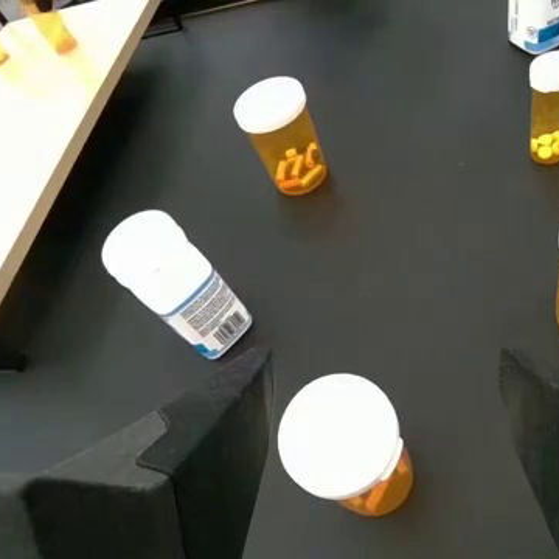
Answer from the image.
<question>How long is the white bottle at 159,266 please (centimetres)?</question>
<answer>around 8.9 cm</answer>
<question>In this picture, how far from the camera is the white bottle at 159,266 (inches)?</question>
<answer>around 9.4 in</answer>
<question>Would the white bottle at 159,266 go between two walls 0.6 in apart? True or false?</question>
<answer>false</answer>
